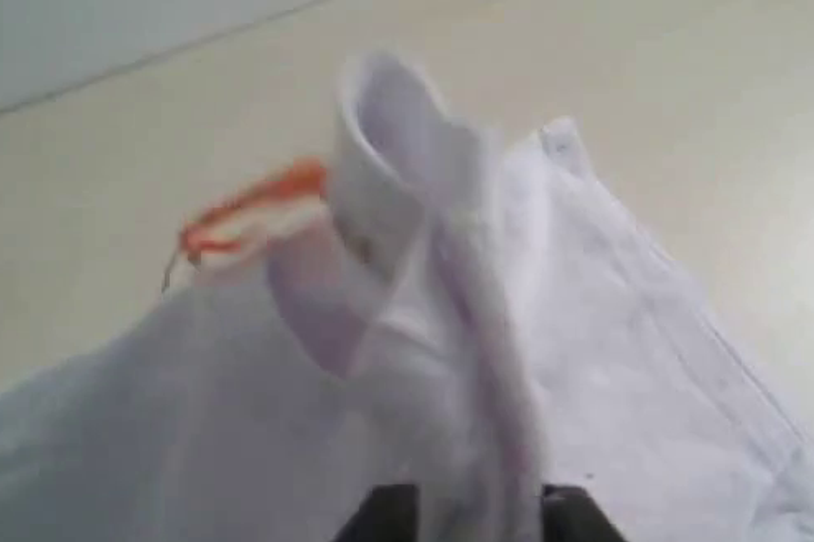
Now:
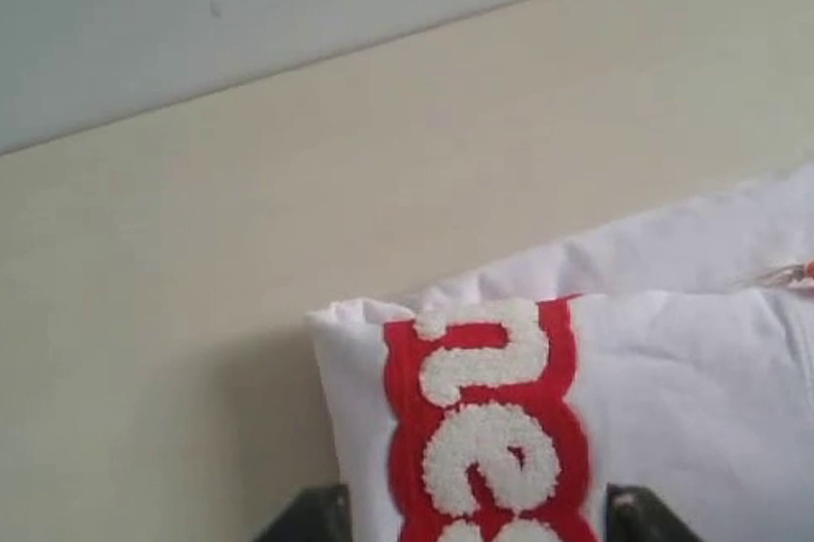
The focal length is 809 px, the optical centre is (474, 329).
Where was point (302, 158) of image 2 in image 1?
out of view
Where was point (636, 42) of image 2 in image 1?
[149, 179]
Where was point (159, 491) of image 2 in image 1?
out of view
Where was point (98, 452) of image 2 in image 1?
out of view
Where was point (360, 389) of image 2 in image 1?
out of view
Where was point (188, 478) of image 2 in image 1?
out of view
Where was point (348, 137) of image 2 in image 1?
out of view
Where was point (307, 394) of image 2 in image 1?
out of view
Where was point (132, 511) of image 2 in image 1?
out of view
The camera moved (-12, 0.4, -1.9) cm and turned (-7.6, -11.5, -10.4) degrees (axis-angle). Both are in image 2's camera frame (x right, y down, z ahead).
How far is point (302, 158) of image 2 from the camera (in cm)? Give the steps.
In image 1: out of view, so can't triangulate
Depth: about 33.3 cm
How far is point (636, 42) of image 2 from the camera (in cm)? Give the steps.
In image 1: (149, 179)
Lens distortion: small
Corrected for the turn = (149, 179) rotated by (7.6, 11.5, 10.4) degrees = (357, 35)
Shift in x = 357 - 636 = -279 px
Pixels from centre = 357 - 474 = -117 px
Depth = (focal length * move right - pixels from centre * move ahead) / shift = (809 * (-12) - (-117) * (-1.9)) / (-279) = (-9708 - 222.3) / (-279) = -9930.3 / (-279) = 35.6 cm
